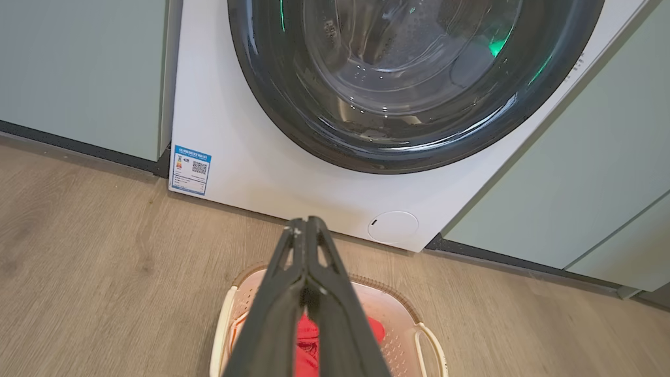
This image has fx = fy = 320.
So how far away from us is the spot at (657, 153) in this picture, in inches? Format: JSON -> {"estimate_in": 26.0}
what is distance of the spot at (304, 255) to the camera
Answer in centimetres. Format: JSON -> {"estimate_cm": 8.7}
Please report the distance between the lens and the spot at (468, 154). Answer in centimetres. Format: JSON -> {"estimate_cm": 55.7}
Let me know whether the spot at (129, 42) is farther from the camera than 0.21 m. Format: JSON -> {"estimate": true}
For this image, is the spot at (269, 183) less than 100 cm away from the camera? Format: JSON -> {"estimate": true}
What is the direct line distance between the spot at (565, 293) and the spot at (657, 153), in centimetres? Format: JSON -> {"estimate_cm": 50.6}
